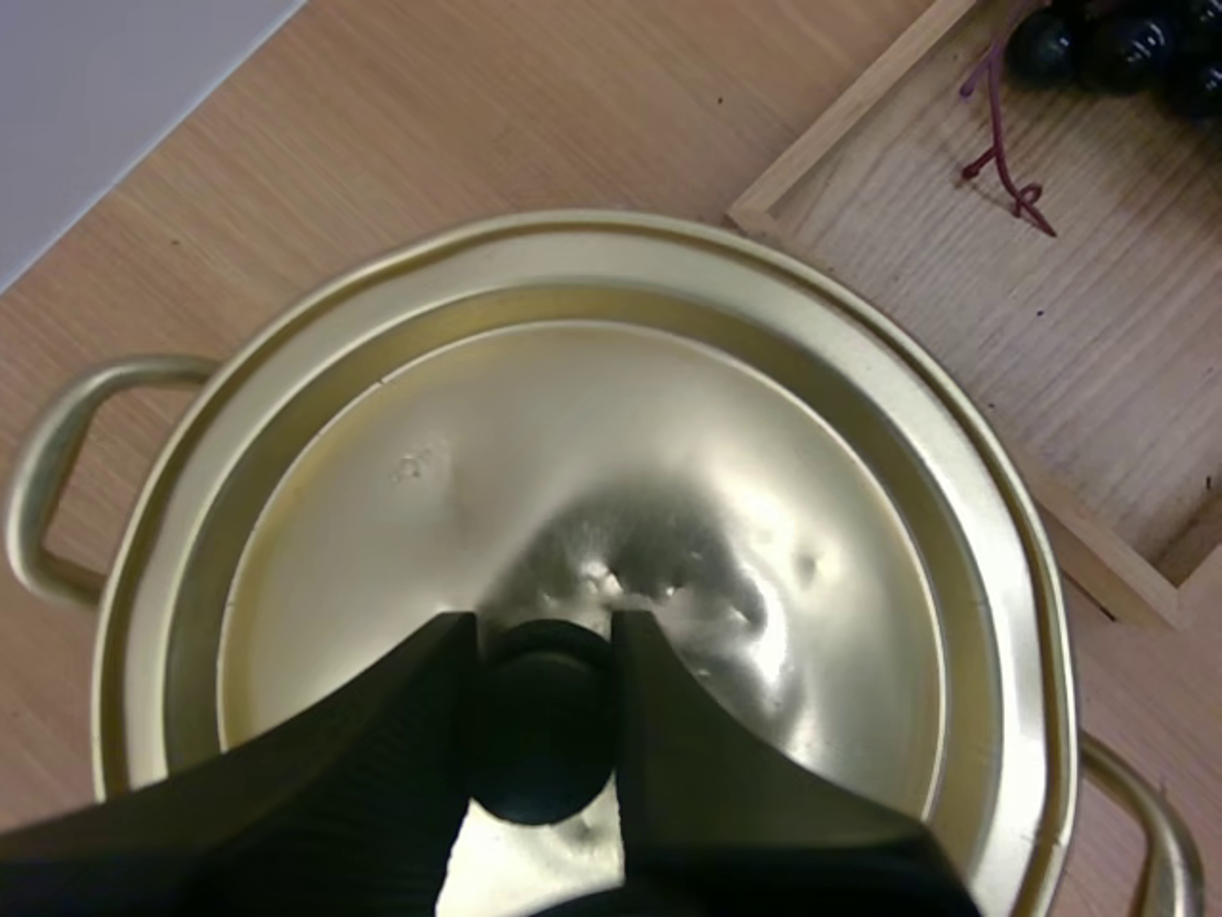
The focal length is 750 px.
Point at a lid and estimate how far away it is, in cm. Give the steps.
Position in the image: (545, 415)
Opposite edges: (153, 475), (1058, 597)
Apparent size = √((1058 − 153)² + (597 − 475)²) = 913 px
True size ≈ 16.0 cm
Distance = focal length × true size / apparent size = 750 × 16.0 / 913 = 13.1 cm
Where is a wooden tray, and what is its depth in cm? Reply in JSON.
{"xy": [1083, 335], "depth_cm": 21.0}
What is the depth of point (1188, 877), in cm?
11.6
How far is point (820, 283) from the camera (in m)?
0.128
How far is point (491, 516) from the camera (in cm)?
13.8
